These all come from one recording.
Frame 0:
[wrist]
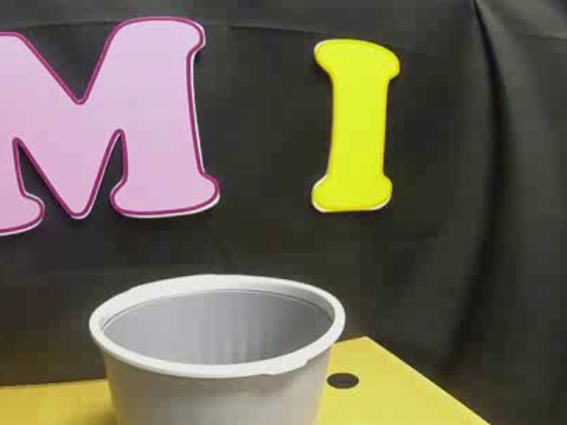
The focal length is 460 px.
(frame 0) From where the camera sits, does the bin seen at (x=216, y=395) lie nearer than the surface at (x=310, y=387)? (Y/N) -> Y
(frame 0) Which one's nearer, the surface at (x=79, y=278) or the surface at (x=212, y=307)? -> Of the two, the surface at (x=79, y=278) and the surface at (x=212, y=307), the one nearest the camera is the surface at (x=212, y=307).
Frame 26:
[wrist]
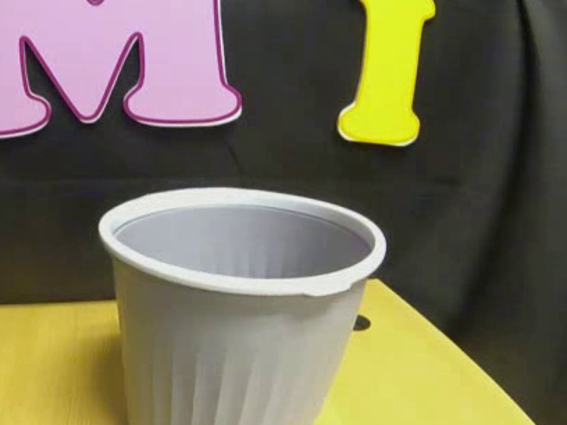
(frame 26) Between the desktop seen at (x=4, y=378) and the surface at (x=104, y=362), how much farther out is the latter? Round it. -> From the camera, the surface at (x=104, y=362) is more distant than the desktop seen at (x=4, y=378) by 3 inches.
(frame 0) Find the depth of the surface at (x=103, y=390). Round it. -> As far as I can tell, the surface at (x=103, y=390) is 24 inches from the camera.
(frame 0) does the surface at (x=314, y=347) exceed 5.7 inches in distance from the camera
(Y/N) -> Y
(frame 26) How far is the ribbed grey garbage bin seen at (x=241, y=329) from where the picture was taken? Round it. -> The scene depth at the ribbed grey garbage bin seen at (x=241, y=329) is 10 inches.
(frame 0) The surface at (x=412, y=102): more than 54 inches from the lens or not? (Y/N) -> N
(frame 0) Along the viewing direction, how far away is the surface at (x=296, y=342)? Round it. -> The z-distance from the camera to the surface at (x=296, y=342) is 17 inches.
